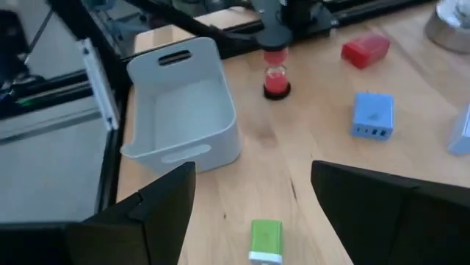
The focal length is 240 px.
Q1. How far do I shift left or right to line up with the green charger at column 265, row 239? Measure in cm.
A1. right: 2.0

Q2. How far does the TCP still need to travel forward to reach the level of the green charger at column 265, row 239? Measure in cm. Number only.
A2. 8.4

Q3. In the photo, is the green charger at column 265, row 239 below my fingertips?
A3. yes

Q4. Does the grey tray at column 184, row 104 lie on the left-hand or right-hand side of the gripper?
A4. left

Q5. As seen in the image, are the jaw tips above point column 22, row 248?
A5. yes

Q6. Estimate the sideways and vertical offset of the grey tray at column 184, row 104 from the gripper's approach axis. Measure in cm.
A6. left: 9.5, down: 4.3

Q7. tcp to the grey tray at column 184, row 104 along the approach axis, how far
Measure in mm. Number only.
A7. 296

